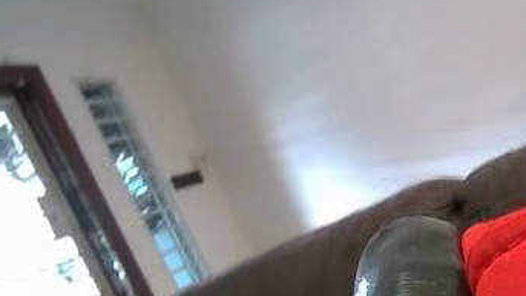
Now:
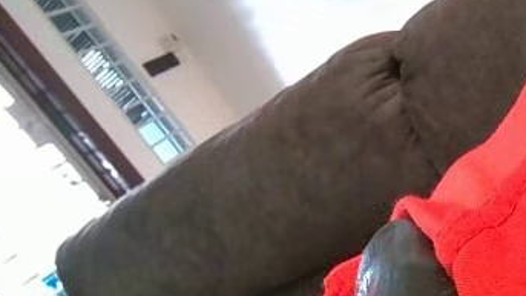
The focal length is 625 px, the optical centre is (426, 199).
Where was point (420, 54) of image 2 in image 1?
[485, 198]
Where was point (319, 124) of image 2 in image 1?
hidden
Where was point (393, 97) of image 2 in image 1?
hidden
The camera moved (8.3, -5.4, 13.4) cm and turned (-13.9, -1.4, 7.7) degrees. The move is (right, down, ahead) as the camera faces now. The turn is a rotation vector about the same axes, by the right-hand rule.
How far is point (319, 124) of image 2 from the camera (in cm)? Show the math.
In image 1: hidden, so can't triangulate
Estimated depth: about 67.8 cm
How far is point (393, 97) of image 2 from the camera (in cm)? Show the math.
In image 1: hidden, so can't triangulate
Estimated depth: about 65.8 cm
